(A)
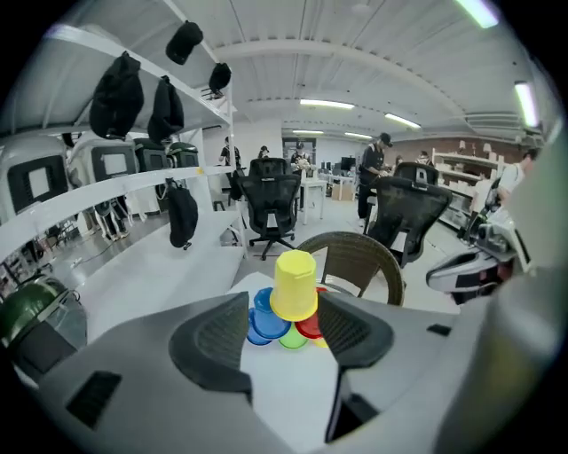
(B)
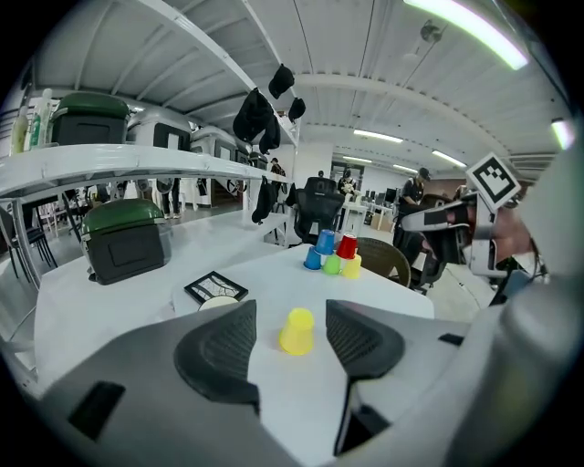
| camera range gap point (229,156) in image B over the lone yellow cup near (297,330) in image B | 0.58 meters |
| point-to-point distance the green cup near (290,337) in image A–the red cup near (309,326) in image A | 0.06 meters |
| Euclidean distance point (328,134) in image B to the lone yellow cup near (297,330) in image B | 5.13 meters |
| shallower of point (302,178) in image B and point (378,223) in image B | point (378,223) in image B |
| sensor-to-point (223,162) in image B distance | 0.46 meters |
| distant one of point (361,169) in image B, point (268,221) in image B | point (361,169) in image B |
